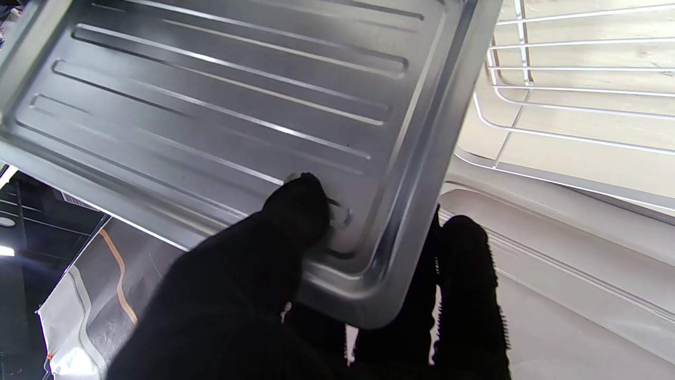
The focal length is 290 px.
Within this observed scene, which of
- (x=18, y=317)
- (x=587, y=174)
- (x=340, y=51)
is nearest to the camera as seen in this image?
(x=340, y=51)

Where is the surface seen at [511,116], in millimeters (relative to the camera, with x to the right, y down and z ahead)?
(232, -100, 357)

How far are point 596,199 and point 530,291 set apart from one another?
168 mm

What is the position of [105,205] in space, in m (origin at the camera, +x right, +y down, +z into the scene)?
(-0.101, 0.004, 0.132)

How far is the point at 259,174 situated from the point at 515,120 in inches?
13.38

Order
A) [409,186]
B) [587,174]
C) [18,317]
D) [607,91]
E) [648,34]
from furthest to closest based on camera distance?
[18,317]
[587,174]
[607,91]
[648,34]
[409,186]

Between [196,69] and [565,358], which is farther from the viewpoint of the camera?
[565,358]

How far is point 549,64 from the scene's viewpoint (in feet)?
0.89

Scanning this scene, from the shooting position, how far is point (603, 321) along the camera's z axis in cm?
37.6

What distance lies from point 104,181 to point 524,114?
0.41 meters

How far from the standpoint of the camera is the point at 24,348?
2.12 meters

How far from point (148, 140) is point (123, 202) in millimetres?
34

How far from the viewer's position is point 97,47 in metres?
0.16

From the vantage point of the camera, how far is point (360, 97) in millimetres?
131

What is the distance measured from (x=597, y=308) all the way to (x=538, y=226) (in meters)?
0.13

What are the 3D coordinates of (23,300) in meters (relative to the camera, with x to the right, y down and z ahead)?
(-2.479, 0.856, 2.316)

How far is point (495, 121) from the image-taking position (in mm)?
380

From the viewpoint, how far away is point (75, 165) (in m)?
0.14

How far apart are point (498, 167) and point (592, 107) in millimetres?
100

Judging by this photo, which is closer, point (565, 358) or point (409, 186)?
point (409, 186)

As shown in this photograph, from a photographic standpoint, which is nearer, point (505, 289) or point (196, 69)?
point (196, 69)

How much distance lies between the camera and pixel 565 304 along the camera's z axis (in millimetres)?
397

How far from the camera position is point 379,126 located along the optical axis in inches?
4.98
